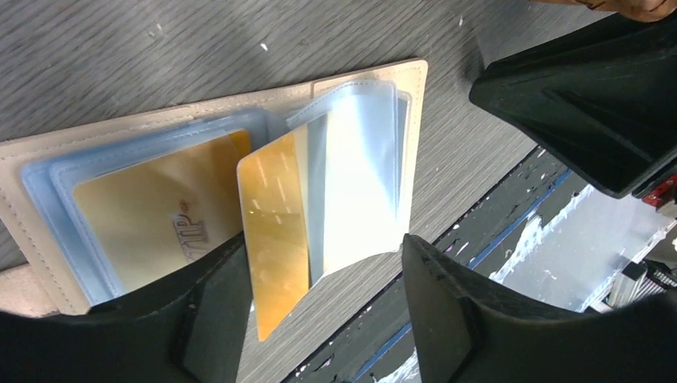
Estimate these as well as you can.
Range to pixel (x=77, y=307) in m?

0.133

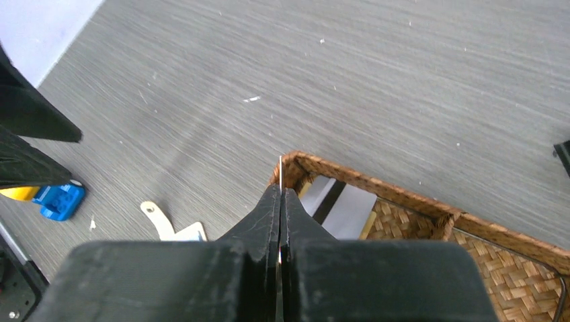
Range to pixel (x=155, y=149) in m?

0.423

